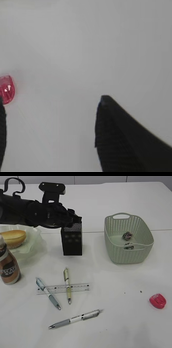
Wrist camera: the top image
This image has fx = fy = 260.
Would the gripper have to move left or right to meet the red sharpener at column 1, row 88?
Left
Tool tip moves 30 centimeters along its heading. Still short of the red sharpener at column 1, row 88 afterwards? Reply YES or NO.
NO
